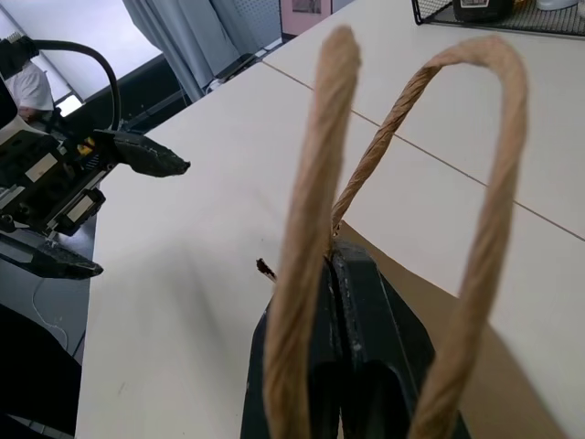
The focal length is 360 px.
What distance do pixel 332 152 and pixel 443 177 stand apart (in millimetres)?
272

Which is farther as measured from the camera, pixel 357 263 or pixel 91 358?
pixel 91 358

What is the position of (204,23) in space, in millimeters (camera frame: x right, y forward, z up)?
(-269, 1161, 639)

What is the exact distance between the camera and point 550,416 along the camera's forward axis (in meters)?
0.172

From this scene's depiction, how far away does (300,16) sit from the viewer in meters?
1.007

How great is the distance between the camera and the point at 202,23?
1159mm

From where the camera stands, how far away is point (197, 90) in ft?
4.316

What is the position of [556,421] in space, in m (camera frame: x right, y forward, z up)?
(0.129, 0.170, -0.097)

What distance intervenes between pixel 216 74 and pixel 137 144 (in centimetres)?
114.1

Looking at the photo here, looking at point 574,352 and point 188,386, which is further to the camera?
point 188,386

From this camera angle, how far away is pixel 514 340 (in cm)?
20.1

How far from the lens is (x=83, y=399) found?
11.87 inches

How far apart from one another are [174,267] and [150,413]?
143mm

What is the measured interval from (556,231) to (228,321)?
246 millimetres

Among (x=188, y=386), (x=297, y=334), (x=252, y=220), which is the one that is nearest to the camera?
(x=297, y=334)

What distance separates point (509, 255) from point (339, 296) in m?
0.216

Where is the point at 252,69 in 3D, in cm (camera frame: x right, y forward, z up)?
(-6.6, 69.2, 28.9)

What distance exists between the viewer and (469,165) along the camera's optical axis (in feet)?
1.009

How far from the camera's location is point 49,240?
193 mm

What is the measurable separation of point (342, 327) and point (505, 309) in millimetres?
195

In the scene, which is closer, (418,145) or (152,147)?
(152,147)

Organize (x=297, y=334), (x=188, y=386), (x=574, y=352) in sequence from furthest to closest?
1. (x=188, y=386)
2. (x=574, y=352)
3. (x=297, y=334)

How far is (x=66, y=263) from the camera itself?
18.1 centimetres
